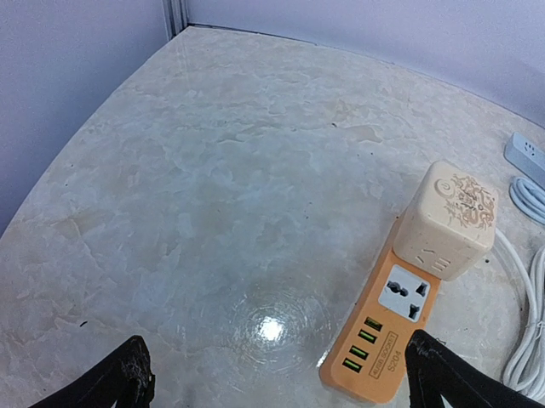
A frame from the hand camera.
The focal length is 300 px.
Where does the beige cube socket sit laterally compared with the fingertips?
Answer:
102 millimetres right to line up with the beige cube socket.
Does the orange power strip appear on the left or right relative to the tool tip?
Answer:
Going by the photo, right.
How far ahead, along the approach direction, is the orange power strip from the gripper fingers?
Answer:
Roughly 42 millimetres.
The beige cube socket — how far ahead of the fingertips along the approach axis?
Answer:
Estimated 72 millimetres.
